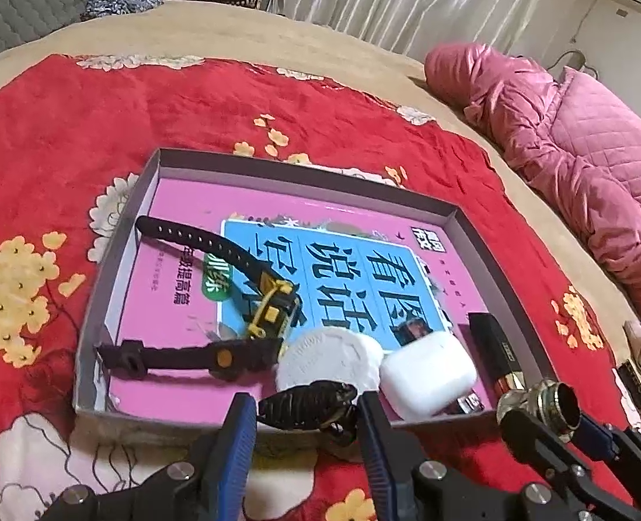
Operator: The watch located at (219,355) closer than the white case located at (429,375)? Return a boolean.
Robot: True
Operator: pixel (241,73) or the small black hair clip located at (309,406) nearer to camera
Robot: small black hair clip located at (309,406)
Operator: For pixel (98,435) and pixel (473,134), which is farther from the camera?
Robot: pixel (473,134)
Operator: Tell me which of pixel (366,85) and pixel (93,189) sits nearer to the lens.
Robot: pixel (93,189)
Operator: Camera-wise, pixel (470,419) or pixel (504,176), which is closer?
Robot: pixel (470,419)
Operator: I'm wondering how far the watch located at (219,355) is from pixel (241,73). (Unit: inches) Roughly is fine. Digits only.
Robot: 20
